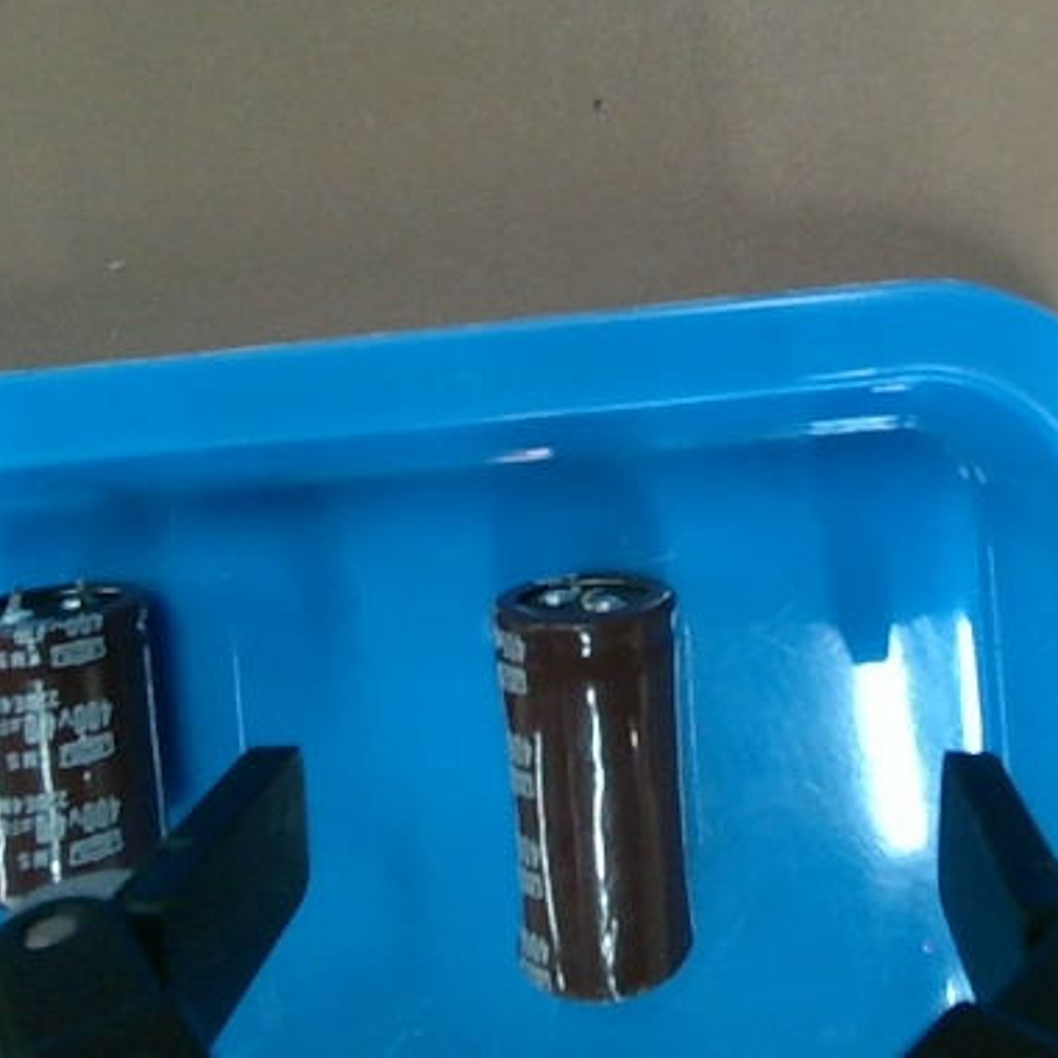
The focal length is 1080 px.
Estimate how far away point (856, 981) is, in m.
0.20
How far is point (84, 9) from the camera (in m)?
0.19
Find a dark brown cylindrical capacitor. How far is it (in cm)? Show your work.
Position in the image: (48, 666)
Edge pixels: (43, 590), (73, 875)
Size in the image = sqrt((73 - 43)^2 + (875 - 590)^2) = 287 px
Physical size: about 4.6 cm
Depth = focal length * physical size / size in the image = 1080 * 4.6 / 287 = 17.3 cm
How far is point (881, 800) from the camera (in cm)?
19.2
